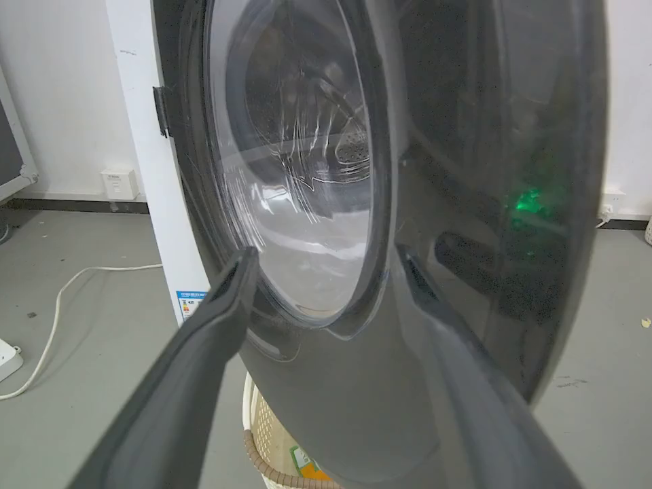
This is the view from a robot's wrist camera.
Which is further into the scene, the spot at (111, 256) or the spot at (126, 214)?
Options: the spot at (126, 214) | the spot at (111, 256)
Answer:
the spot at (126, 214)
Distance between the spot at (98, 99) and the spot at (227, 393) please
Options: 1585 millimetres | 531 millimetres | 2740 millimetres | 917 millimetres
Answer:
917 millimetres
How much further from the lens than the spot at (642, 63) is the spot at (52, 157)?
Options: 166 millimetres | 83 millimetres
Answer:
166 millimetres
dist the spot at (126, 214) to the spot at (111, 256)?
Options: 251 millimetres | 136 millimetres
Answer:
251 millimetres
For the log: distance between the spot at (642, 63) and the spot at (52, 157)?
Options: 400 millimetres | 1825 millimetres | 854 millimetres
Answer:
1825 millimetres
